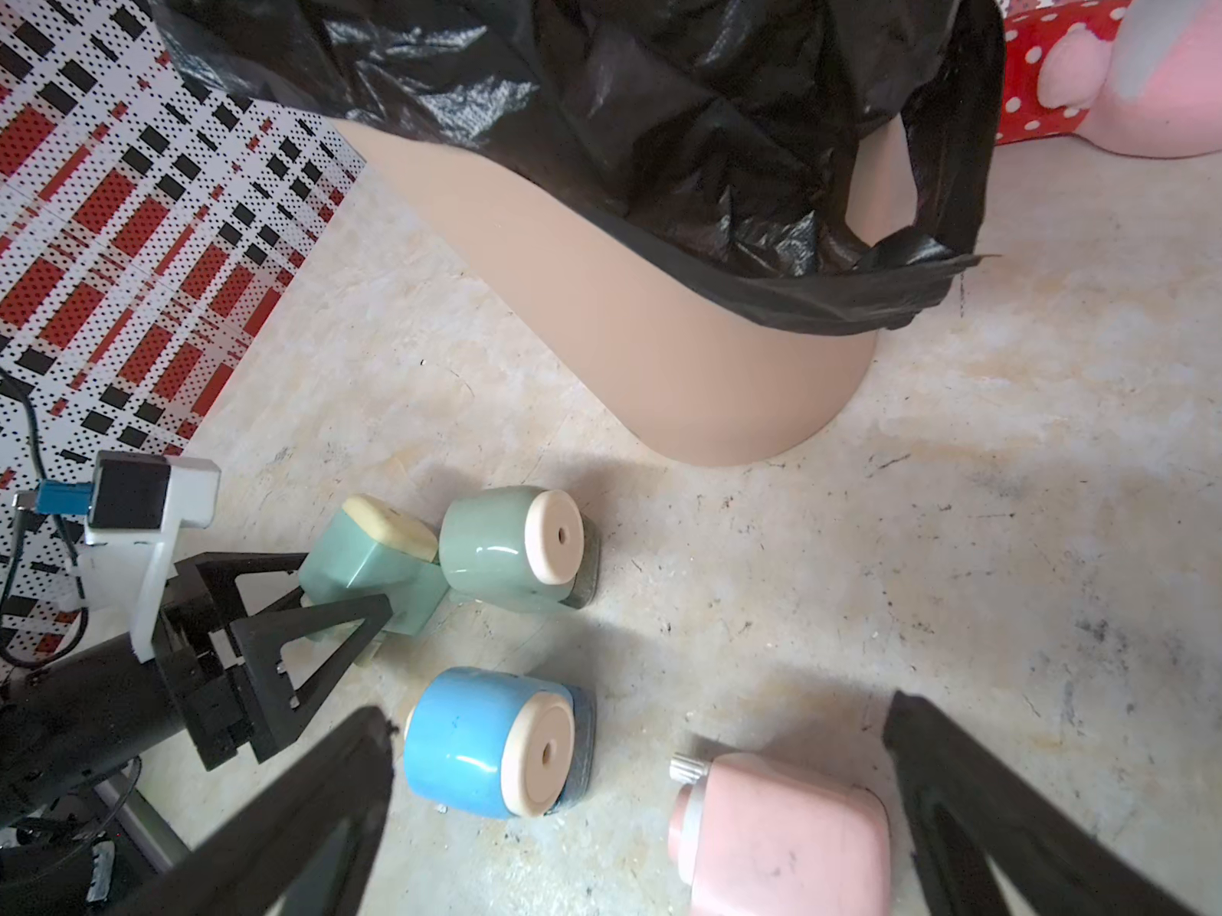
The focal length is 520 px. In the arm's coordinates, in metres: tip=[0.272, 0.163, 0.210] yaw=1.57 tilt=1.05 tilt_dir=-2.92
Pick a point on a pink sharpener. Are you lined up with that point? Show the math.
Pink sharpener: at (779, 836)
Where the gripper would land if lowered vertically: (759, 768)
Offset right in the picture ≈ 0.005 m
Offset up in the picture ≈ -0.020 m
Picture right, in the arm's axes = (cos(yaw), sin(yaw)) = (cos(1.57), sin(1.57)) = (0.001, 1.000)
Picture up, in the arm's axes = (-sin(yaw), cos(yaw)) = (-1.000, 0.001)
Move = offset right × picture right + offset up × picture up = 0.005 × (0.001, 1.000) + (-0.020) × (-1.000, 0.001) = (0.020, 0.005) m
Target = tip + move = (0.272, 0.163) + (0.020, 0.005) = (0.292, 0.168) m
Distance to move = √(0.020² + 0.005²) = 0.021 m
Lined up (within 0.02 m)? 0.021 ≥ 0.02, so no
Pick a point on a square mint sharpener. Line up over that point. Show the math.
Square mint sharpener: at (365, 555)
Where the gripper would land if lowered vertically: (759, 768)
Offset right in the picture ≈ -0.228 m
Offset up in the picture ≈ 0.106 m
Picture right, in the arm's axes = (cos(yaw), sin(yaw)) = (cos(1.57), sin(1.57)) = (0.001, 1.000)
Picture up, in the arm's axes = (-sin(yaw), cos(yaw)) = (-1.000, 0.001)
Move = offset right × picture right + offset up × picture up = -0.228 × (0.001, 1.000) + 0.106 × (-1.000, 0.001) = (-0.106, -0.228) m
Target = tip + move = (0.272, 0.163) + (-0.106, -0.228) = (0.166, -0.065) m
Distance to move = √((-0.106)² + (-0.228)²) = 0.251 m
Lined up before the move (within 0.02 m)? 0.251 ≥ 0.02, so no
